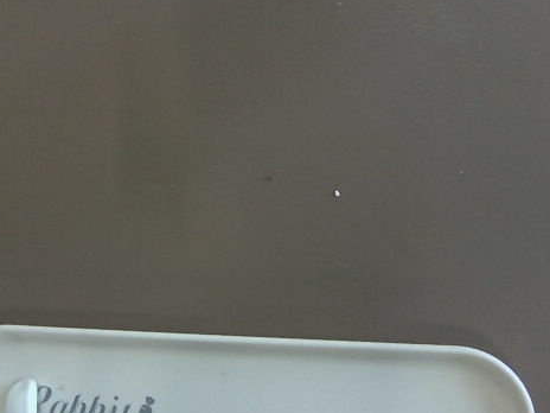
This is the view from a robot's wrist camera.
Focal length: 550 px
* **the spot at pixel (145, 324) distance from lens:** 30 centimetres
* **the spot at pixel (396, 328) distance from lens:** 29 centimetres
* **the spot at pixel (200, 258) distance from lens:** 30 centimetres
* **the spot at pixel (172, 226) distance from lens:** 31 centimetres
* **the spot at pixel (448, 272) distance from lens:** 29 centimetres
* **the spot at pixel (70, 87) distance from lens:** 32 centimetres
